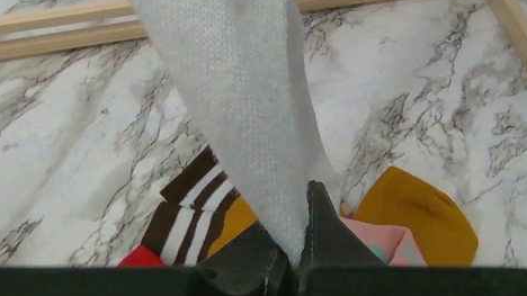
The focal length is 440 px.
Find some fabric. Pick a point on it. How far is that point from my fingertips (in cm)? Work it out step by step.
Where the fingertips would meet: at (305, 192), depth ≈ 14.9 cm
Fabric: at (401, 198), depth ≈ 31.1 cm
Forward = object depth − fingertip depth = 31.1 − 14.9 = 16.2 cm
Right of the fingertips ≈ 6.0 cm
Down from the fingertips ≈ 2.5 cm
Straight-line distance = √(forward² + right² + down²) = √(16.2² + 6.0² + 2.5²) = 17.5 cm
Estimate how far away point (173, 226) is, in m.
0.312
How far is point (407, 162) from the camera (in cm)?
34.9
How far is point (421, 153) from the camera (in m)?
0.354
